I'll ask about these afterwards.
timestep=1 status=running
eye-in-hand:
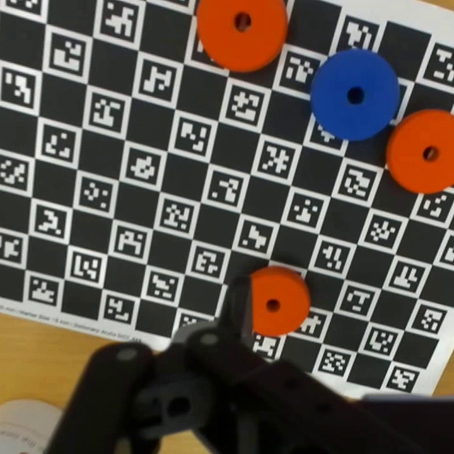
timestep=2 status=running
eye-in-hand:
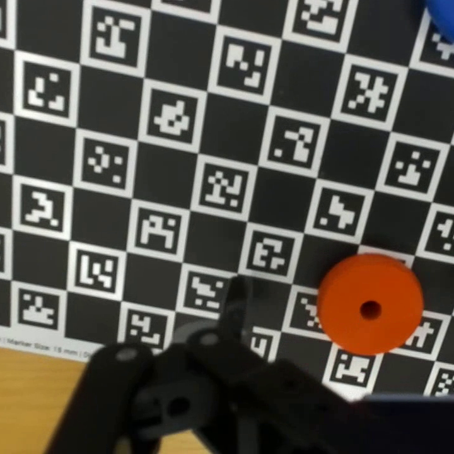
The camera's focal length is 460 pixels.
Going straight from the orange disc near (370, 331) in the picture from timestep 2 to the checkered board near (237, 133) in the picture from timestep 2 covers 8.1 cm.
